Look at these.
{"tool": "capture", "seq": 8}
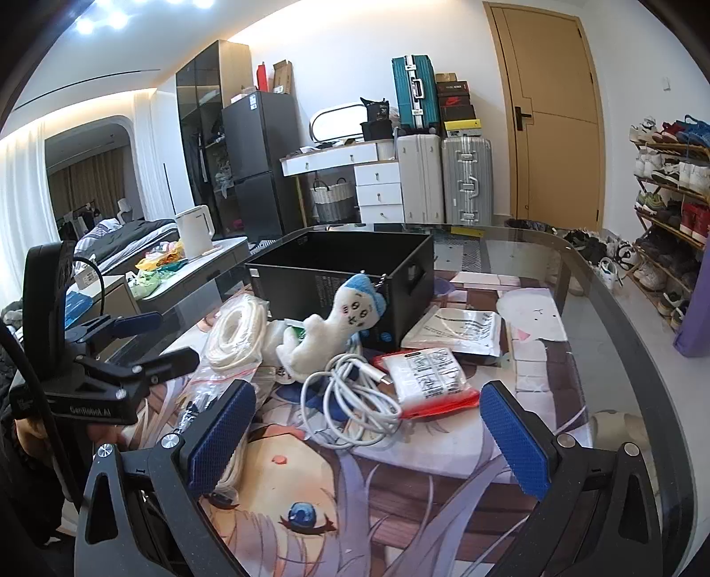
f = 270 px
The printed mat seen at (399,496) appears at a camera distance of 12.6 cm.
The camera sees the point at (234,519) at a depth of 11.1 cm.
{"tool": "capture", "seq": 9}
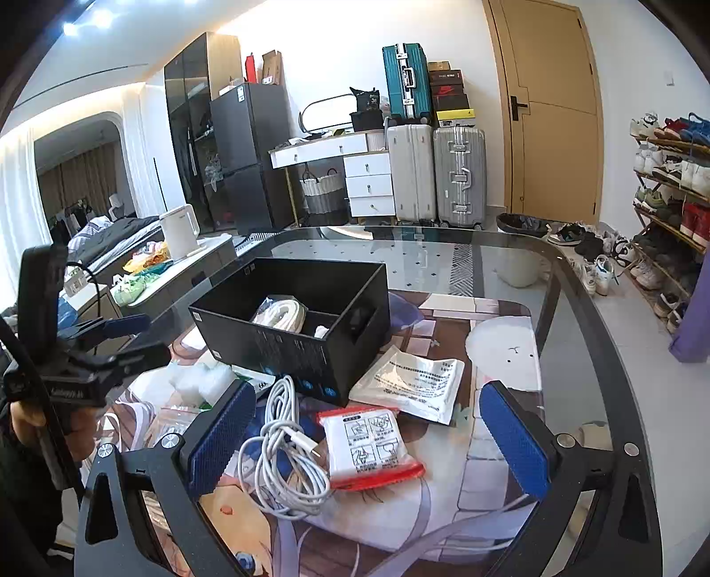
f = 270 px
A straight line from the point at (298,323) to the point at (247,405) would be 20.0 cm long.
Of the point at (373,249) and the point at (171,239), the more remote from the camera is the point at (171,239).
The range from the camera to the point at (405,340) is 27.7 cm.
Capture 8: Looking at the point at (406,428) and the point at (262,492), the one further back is the point at (406,428).
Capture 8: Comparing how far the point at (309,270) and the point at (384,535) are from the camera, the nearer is the point at (384,535).
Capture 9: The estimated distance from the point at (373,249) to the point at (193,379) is 40.3 cm.
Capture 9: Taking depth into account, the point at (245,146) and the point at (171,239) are 138.6 cm apart.
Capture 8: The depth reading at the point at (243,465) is 14.7 cm.
